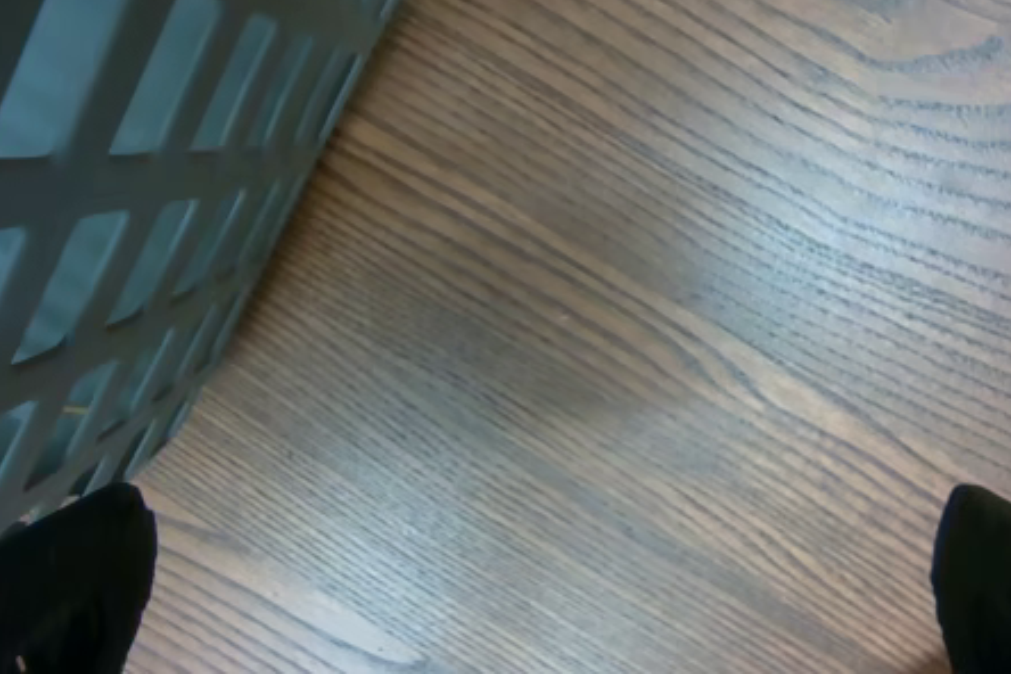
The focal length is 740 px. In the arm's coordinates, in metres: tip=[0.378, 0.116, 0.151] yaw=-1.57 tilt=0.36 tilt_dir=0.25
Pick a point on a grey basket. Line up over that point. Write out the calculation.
Grey basket: pixel (153, 119)
Going straight down, the gripper lands at: (575, 316)
Error right in the picture ≈ -0.062 m
Error up in the picture ≈ 0.054 m
Picture right, in the arm's axes = (cos(yaw), sin(yaw)) = (cos(-1.57), sin(-1.57)) = (0.001, -1.000)
Picture up, in the arm's axes = (-sin(yaw), cos(yaw)) = (1.000, 0.001)
Move = error right × picture right + error up × picture up = -0.062 × (0.001, -1.000) + 0.054 × (1.000, 0.001) = (0.054, 0.062) m
Target = tip + move = (0.378, 0.116) + (0.054, 0.062) = (0.432, 0.178) m
Length of the move = √(0.054² + 0.062²) = 0.082 m
Lined up before the move (within 0.02 m)? 0.082 ≥ 0.02, so no
